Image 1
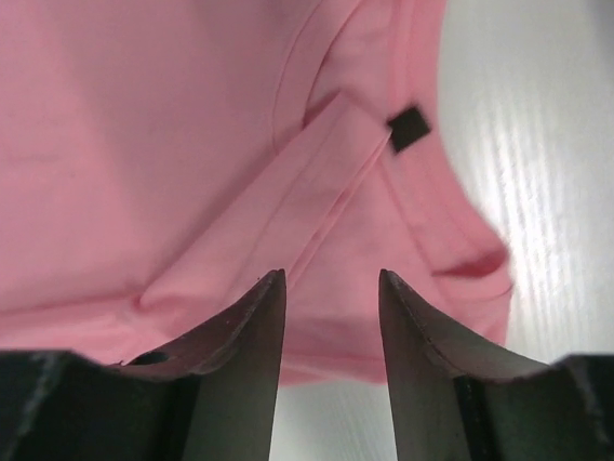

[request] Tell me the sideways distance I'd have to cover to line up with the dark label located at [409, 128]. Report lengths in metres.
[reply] 0.041m to the right
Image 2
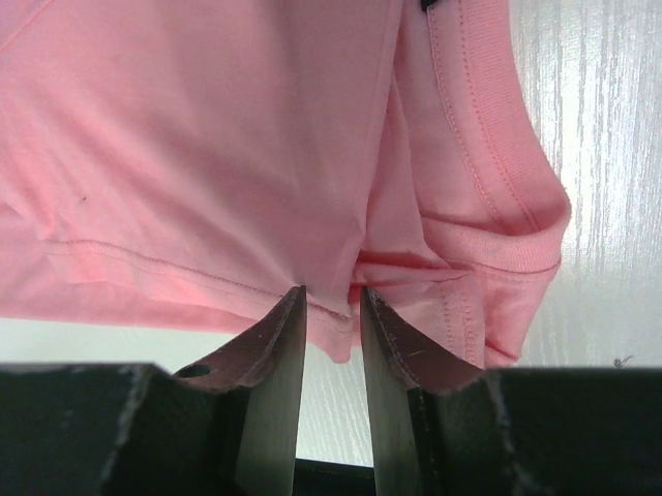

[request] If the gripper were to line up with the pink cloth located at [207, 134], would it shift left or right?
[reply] left
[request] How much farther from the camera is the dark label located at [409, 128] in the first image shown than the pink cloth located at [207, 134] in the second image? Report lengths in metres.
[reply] 0.055m
